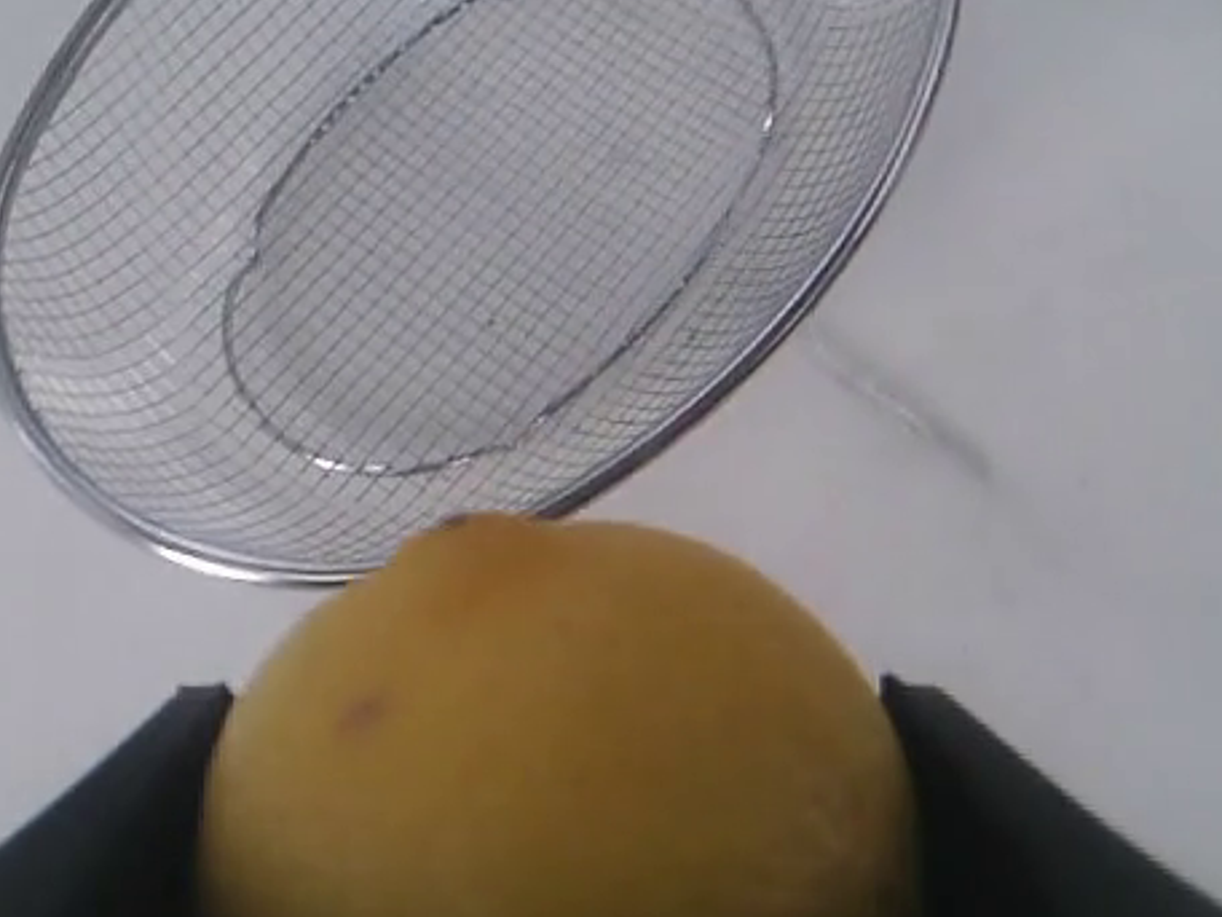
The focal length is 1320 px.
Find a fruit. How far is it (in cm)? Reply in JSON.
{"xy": [561, 856], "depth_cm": 8.2}
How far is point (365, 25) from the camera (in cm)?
42.7
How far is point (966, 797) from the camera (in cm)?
9.5
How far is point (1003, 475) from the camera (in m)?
0.378
